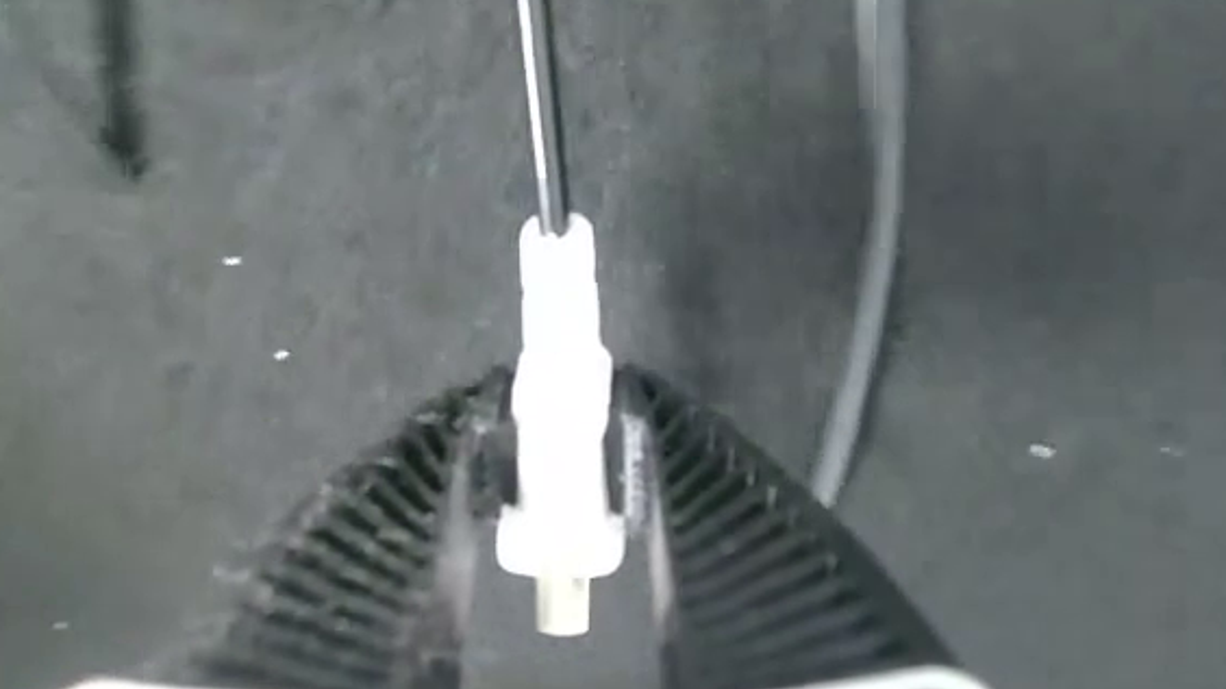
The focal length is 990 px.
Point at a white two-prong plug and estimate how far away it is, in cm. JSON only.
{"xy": [557, 403], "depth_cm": 12.2}
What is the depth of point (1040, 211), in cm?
13.3
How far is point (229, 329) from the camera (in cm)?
15.2
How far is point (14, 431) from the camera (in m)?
0.165
